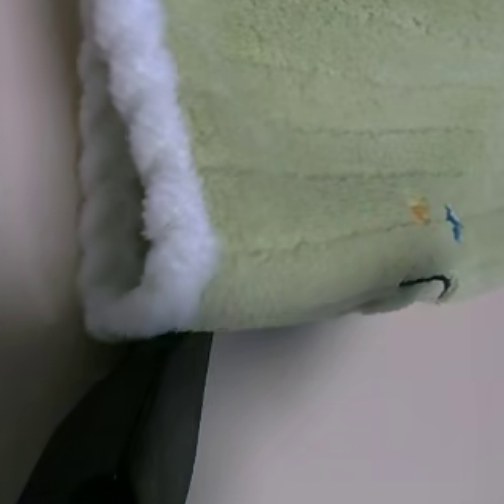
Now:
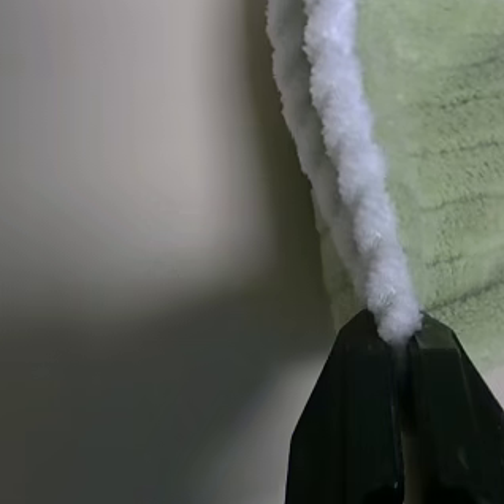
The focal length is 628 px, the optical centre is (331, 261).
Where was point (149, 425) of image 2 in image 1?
out of view
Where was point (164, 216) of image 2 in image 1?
[11, 188]
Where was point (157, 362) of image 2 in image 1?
[4, 370]
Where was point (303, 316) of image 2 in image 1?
hidden
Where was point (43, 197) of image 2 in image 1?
out of view
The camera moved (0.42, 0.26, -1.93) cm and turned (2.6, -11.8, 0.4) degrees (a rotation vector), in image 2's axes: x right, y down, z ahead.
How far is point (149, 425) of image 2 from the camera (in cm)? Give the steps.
Match in image 1: out of view, so can't triangulate
Estimated depth ≈ 13.4 cm
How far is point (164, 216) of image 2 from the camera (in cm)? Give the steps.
Match in image 1: (11, 188)
Lens distortion: small
Without the rotation = (11, 188) rotated by (-2.6, 11.8, -0.4) degrees = (161, 223)
Parallax in y = 223 - 216 = 7 px, too small to triangulate
Estimated depth ≈ 13.6 cm
